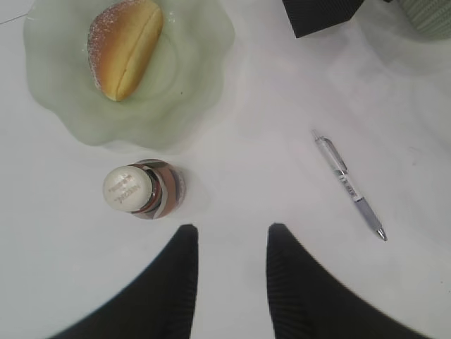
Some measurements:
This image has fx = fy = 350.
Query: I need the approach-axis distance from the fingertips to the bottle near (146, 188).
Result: 4.7 in
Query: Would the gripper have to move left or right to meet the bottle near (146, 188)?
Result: left
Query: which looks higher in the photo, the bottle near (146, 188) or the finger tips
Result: the bottle near (146, 188)
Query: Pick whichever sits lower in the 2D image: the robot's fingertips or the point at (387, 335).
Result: the point at (387, 335)
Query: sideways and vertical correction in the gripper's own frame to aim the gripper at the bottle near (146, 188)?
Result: 2.3 in to the left; 1.4 in down
